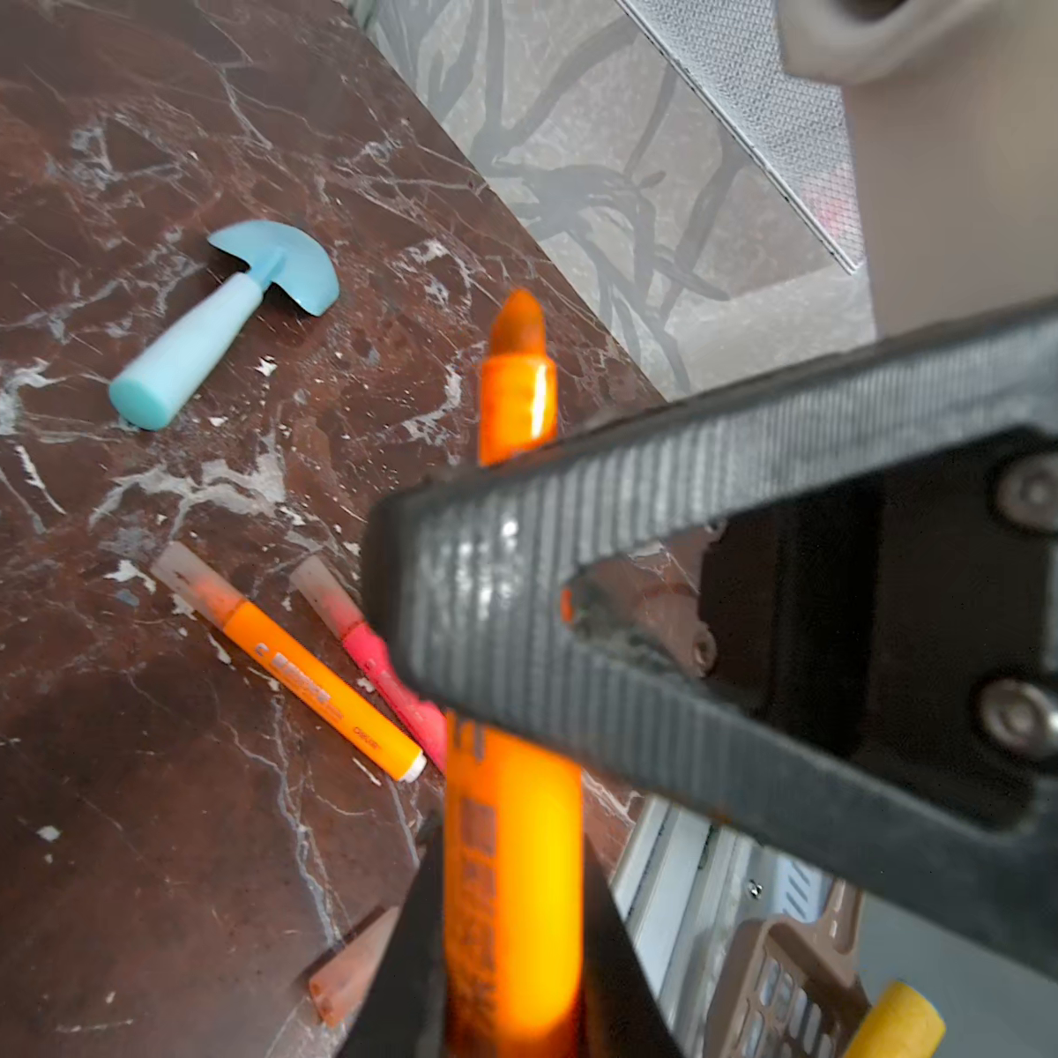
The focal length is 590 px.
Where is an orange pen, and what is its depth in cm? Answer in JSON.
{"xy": [191, 578], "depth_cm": 23.8}
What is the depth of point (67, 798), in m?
0.190
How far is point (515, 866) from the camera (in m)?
0.062
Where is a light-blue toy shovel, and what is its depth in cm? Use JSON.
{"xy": [285, 258], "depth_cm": 35.3}
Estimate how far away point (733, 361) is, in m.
0.662
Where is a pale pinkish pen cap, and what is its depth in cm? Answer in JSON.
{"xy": [315, 582], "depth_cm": 26.9}
